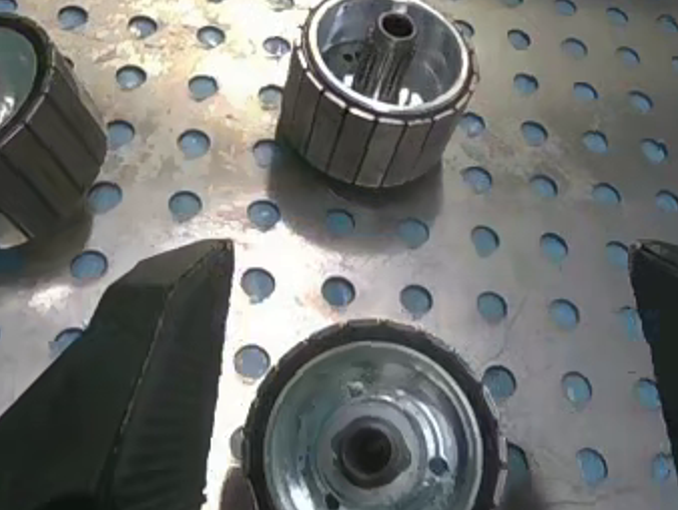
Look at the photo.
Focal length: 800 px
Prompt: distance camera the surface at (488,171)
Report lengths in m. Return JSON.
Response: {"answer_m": 0.165}

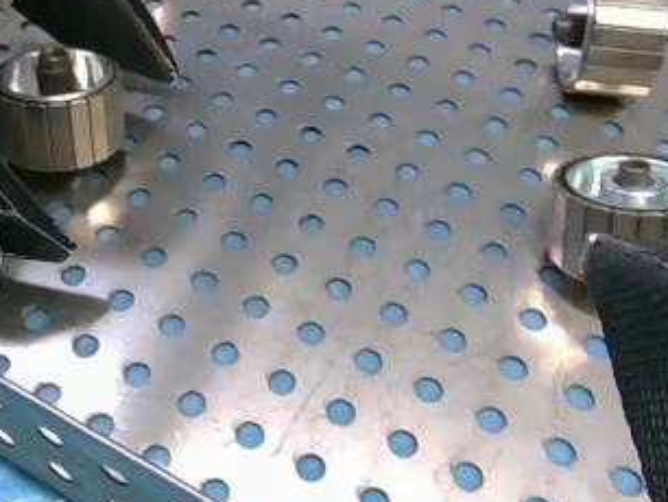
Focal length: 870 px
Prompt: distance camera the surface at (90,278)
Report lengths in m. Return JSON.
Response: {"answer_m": 0.212}

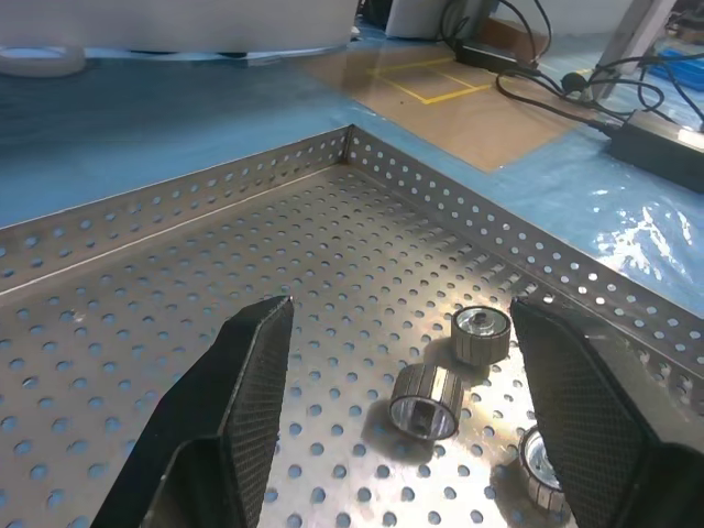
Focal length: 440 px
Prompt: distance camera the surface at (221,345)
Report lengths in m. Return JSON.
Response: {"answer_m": 0.077}

